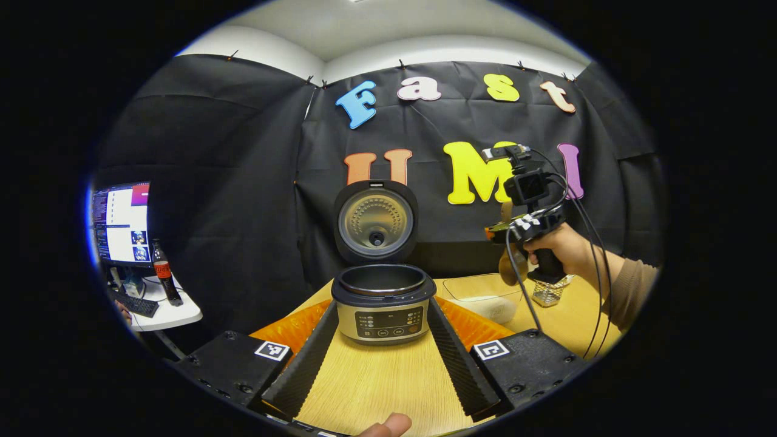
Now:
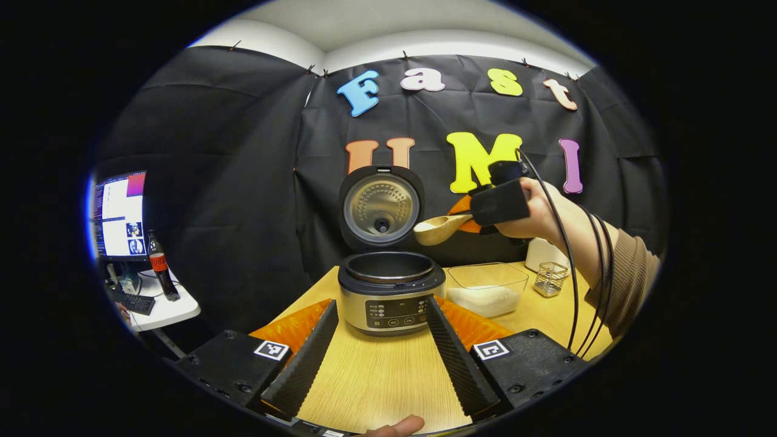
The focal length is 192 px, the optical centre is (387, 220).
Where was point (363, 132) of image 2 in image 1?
[361, 144]
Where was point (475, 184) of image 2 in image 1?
[472, 195]
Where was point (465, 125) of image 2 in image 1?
[462, 135]
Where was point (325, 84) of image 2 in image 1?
[324, 95]
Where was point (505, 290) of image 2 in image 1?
[502, 301]
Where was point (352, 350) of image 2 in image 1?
[344, 358]
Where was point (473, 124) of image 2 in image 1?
[470, 133]
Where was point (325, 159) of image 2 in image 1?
[325, 172]
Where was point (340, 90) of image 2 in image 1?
[338, 101]
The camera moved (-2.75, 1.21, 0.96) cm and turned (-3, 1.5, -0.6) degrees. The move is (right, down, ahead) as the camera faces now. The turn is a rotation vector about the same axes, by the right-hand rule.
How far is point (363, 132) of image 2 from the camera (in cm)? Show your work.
Same point in image 1: (361, 144)
Lens distortion: too large to triangulate
Estimated depth ~ 80.6 cm
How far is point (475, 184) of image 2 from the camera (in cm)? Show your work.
Same point in image 1: (472, 195)
Lens distortion: too large to triangulate
Estimated depth ~ 69.6 cm
